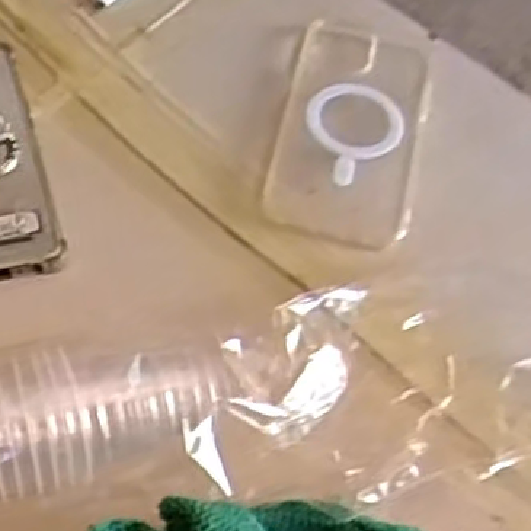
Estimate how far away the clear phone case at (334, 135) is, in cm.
59.7
